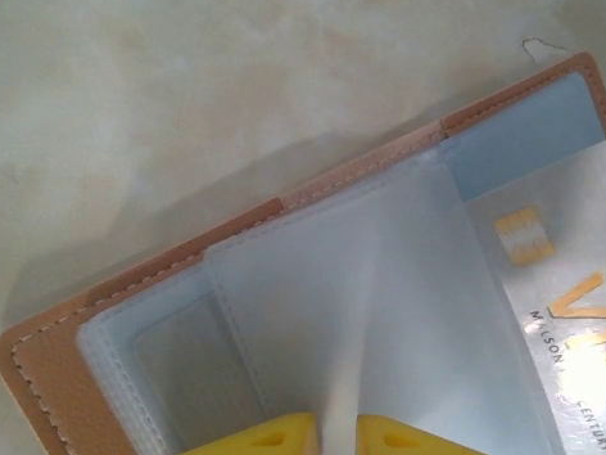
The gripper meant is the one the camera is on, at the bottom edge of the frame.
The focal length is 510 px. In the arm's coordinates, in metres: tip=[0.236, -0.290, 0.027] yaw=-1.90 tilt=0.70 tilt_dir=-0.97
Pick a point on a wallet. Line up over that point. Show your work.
Wallet: at (94, 424)
Where the gripper would land: (328, 436)
Offset right in the image ≈ -0.040 m
Offset up in the image ≈ 0.003 m
Image right, in the arm's axes = (cos(yaw), sin(yaw)) = (cos(-1.90), sin(-1.90)) = (-0.323, -0.946)
Image up, in the arm's axes = (-sin(yaw), cos(yaw)) = (0.946, -0.323)
Move = offset right × image right + offset up × image up = -0.040 × (-0.323, -0.946) + 0.003 × (0.946, -0.323) = (0.016, 0.037) m
Target = tip + move = (0.236, -0.290) + (0.016, 0.037) = (0.252, -0.253) m
Length of the move = √(0.016² + 0.037²) = 0.040 m
Lined up to begin with (within 0.02 m)? 0.040 ≥ 0.02, so no
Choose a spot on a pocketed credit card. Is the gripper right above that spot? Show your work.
Pocketed credit card: at (598, 257)
Where the gripper would land: (328, 436)
Offset right in the image ≈ 0.046 m
Offset up in the image ≈ 0.034 m
Image right, in the arm's axes = (cos(yaw), sin(yaw)) = (cos(-1.90), sin(-1.90)) = (-0.323, -0.946)
Image up, in the arm's axes = (-sin(yaw), cos(yaw)) = (0.946, -0.323)
Move = offset right × image right + offset up × image up = 0.046 × (-0.323, -0.946) + 0.034 × (0.946, -0.323) = (0.017, -0.054) m
Target = tip + move = (0.236, -0.290) + (0.017, -0.054) = (0.253, -0.344) m
Length of the move = √(0.017² + (-0.054)²) = 0.057 m
Lined up (within 0.02 m)? 0.057 ≥ 0.02, so no
